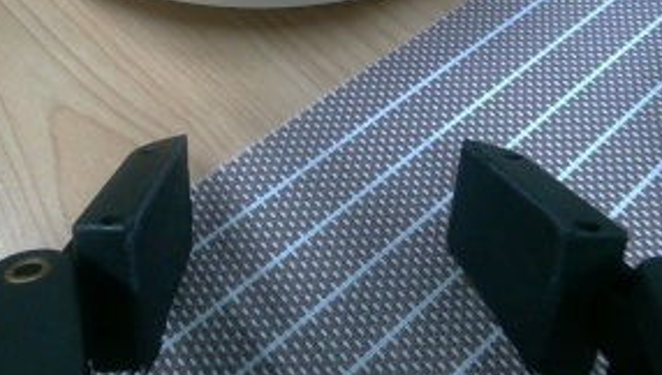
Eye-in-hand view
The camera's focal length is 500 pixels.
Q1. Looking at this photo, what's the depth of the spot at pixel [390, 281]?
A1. 0.106 m, roughly.

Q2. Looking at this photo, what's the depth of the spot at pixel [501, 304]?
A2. 0.082 m, roughly.

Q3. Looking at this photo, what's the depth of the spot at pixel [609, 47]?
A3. 0.143 m, roughly.

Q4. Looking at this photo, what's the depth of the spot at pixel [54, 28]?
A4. 0.127 m, roughly.

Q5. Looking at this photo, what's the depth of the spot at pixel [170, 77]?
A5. 0.124 m, roughly.

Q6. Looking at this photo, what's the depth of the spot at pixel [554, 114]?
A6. 0.130 m, roughly.

